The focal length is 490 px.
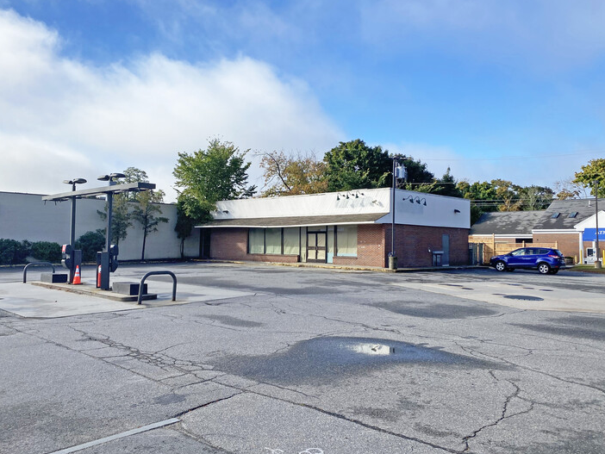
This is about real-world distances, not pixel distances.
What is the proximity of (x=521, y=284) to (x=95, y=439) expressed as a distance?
19311mm

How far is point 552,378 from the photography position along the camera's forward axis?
253 inches

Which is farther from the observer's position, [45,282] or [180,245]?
[180,245]

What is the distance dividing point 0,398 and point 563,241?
49571 millimetres

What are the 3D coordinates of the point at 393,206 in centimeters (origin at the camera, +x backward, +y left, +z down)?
(-2963, -552, -126)

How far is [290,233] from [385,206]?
28.0 feet

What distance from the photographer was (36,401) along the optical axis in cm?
547

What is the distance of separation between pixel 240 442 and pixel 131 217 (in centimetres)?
3713

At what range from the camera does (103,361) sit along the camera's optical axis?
7.26 meters

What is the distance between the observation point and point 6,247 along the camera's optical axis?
31672mm

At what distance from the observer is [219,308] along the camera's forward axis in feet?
41.1

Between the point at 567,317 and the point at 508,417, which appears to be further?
the point at 567,317

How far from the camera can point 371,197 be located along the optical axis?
31418 mm

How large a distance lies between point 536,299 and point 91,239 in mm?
30612

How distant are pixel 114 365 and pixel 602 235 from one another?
4382 cm

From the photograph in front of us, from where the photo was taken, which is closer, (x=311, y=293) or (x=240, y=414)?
(x=240, y=414)

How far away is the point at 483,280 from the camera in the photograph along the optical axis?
22468mm

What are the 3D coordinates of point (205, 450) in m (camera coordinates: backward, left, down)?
(-4.20, 0.83, 1.92)

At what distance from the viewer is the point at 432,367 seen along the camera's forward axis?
6.95 meters

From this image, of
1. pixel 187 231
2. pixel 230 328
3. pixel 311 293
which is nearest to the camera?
pixel 230 328

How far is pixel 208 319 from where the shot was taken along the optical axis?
1096cm

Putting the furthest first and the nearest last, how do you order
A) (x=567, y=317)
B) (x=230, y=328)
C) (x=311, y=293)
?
(x=311, y=293) > (x=567, y=317) > (x=230, y=328)

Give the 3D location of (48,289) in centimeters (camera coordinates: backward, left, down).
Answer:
(-1712, 889, 217)
